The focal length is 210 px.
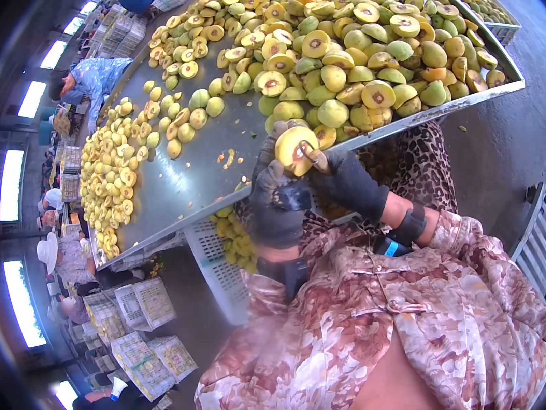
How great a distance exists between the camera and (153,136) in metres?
0.663

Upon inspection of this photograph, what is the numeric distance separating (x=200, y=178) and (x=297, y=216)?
1.282 feet

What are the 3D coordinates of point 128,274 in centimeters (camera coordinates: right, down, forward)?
(-115.5, 54.6, 130.7)

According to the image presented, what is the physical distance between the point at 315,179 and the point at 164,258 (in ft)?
3.952

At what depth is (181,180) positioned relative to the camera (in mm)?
627

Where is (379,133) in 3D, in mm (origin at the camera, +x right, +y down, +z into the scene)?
(203, -137, 348)

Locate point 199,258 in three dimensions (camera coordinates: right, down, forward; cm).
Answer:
(-29.4, 21.0, 78.6)

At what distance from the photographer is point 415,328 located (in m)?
0.113

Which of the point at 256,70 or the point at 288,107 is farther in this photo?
the point at 256,70

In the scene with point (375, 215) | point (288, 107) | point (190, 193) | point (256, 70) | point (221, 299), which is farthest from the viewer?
point (221, 299)

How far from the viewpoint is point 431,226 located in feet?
0.754

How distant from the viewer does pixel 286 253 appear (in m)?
0.318

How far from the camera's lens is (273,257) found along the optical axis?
323 millimetres

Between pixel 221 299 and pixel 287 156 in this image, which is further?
pixel 221 299

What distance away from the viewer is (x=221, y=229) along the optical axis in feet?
3.016

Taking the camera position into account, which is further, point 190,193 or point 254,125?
point 190,193

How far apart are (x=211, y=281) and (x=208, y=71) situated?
784 millimetres

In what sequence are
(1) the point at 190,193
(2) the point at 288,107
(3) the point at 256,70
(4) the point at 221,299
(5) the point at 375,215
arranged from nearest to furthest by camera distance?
1. (5) the point at 375,215
2. (2) the point at 288,107
3. (3) the point at 256,70
4. (1) the point at 190,193
5. (4) the point at 221,299

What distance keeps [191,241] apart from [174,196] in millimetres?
225

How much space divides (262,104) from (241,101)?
0.302 ft

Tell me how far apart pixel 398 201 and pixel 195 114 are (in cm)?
57.0

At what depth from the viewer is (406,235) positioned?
0.253 metres

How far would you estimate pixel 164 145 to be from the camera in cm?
66.4
